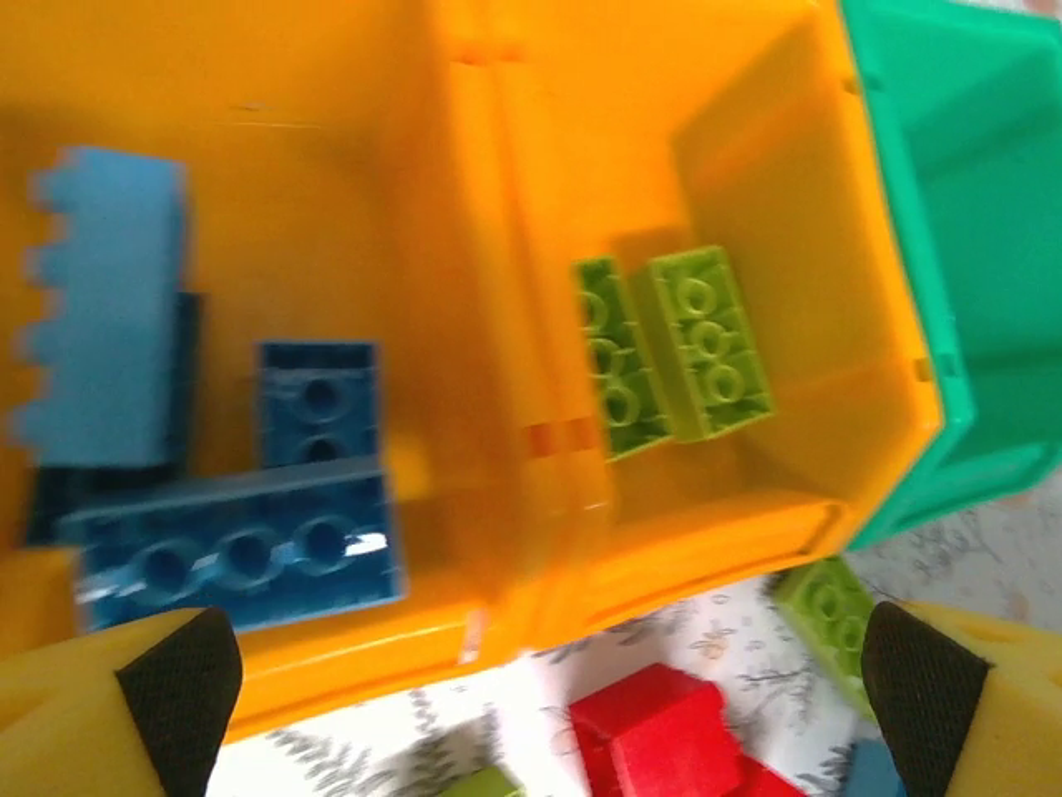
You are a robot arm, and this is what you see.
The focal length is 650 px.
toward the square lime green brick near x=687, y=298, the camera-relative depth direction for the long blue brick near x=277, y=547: farther
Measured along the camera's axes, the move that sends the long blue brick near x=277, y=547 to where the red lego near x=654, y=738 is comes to 91 millimetres right, 66 millimetres down and 46 millimetres forward.
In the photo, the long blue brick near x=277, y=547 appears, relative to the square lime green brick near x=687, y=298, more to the left.
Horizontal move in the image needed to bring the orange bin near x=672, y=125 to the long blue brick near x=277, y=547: left.
